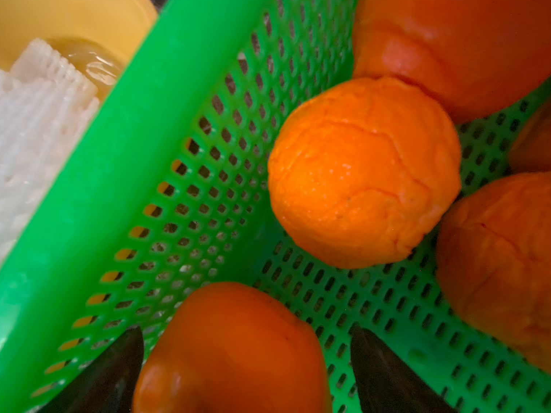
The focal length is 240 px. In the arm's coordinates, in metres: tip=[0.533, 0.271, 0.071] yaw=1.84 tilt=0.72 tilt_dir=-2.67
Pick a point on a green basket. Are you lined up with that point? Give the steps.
Green basket: pixel (154, 220)
Going straight down, the gripper lands at: (246, 340)
Gap right in the image ≈ -0.021 m
Gap up in the image ≈ 0.039 m
Image right, in the arm's axes = (cos(yaw), sin(yaw)) = (cos(1.84), sin(1.84)) = (-0.266, 0.964)
Image up, in the arm's axes = (-sin(yaw), cos(yaw)) = (-0.964, -0.266)
Move = gap right × image right + gap up × image up = -0.021 × (-0.266, 0.964) + 0.039 × (-0.964, -0.266) = (-0.032, -0.031) m
Target = tip + move = (0.533, 0.271) + (-0.032, -0.031) = (0.501, 0.240) m
Length of the move = √((-0.032)² + (-0.031)²) = 0.045 m
Lined up (within 0.02 m)? 0.045 ≥ 0.02, so no
